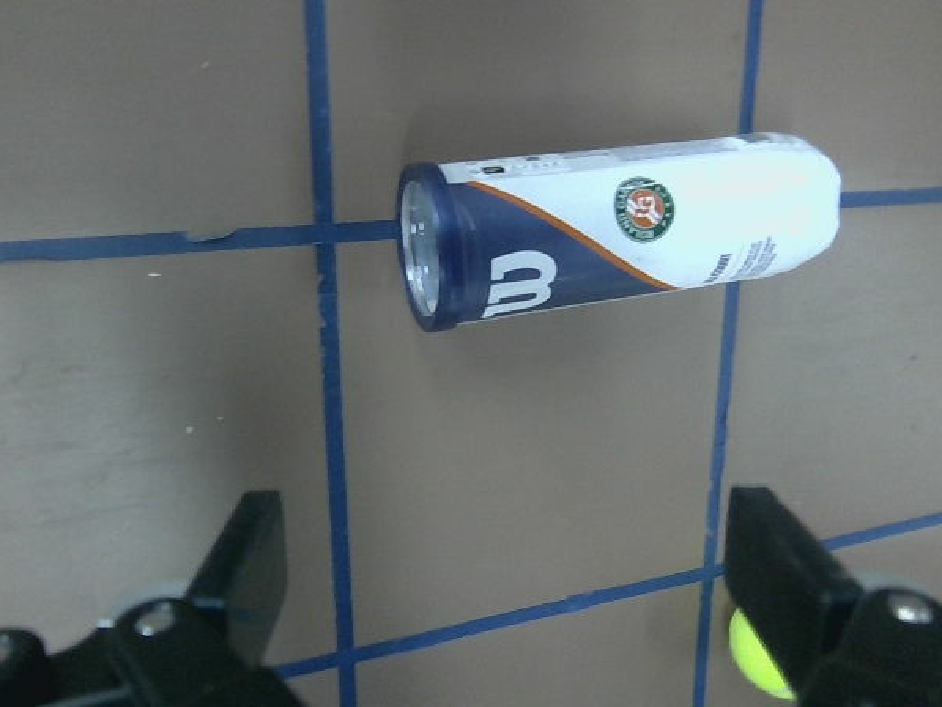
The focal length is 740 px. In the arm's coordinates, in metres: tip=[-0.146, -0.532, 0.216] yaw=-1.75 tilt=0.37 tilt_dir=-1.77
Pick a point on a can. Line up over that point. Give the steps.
Can: pixel (548, 230)
Going straight down, the gripper lands at: (319, 314)
Gap right in the picture ≈ 0.087 m
Gap up in the picture ≈ 0.044 m
Picture right, in the arm's axes = (cos(yaw), sin(yaw)) = (cos(-1.75), sin(-1.75)) = (-0.178, -0.984)
Picture up, in the arm's axes = (-sin(yaw), cos(yaw)) = (0.984, -0.178)
Move = gap right × picture right + gap up × picture up = 0.087 × (-0.178, -0.984) + 0.044 × (0.984, -0.178) = (0.028, -0.093) m
Goal = tip + move = (-0.146, -0.532) + (0.028, -0.093) = (-0.118, -0.625) m
Distance to move = √(0.028² + (-0.093)²) = 0.097 m
Lined up to begin with (within 0.02 m)? 0.097 ≥ 0.02, so no
